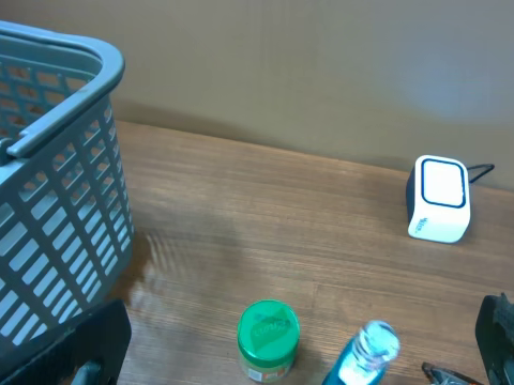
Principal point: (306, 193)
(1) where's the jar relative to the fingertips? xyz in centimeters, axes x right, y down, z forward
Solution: (-3.7, 10.5, 27.2)
